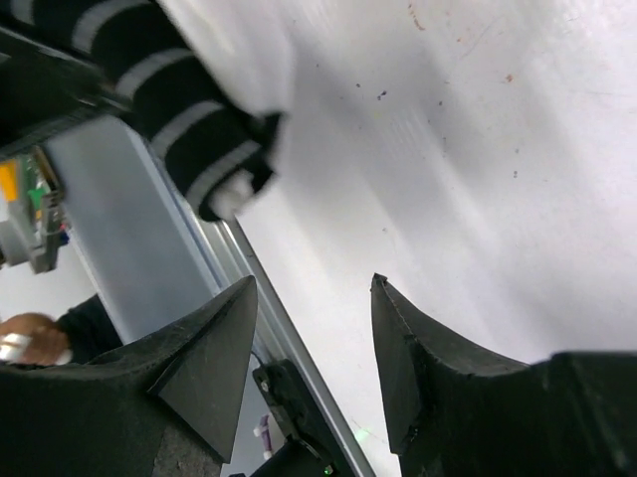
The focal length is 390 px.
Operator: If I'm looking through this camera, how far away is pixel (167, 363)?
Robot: Approx. 72 millimetres.
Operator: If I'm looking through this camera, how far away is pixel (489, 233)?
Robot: Approx. 186 millimetres.
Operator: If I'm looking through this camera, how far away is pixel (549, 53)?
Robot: Approx. 146 millimetres.
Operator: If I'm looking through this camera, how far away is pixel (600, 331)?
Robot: Approx. 166 millimetres.
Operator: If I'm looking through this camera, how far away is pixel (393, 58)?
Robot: Approx. 190 millimetres.
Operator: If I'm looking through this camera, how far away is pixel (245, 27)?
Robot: Approx. 252 millimetres.
